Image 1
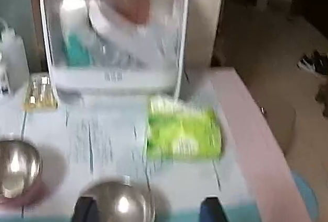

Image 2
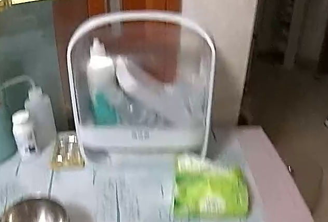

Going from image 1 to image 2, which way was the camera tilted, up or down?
Up.
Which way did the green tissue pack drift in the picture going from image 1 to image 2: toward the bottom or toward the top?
Toward the bottom.
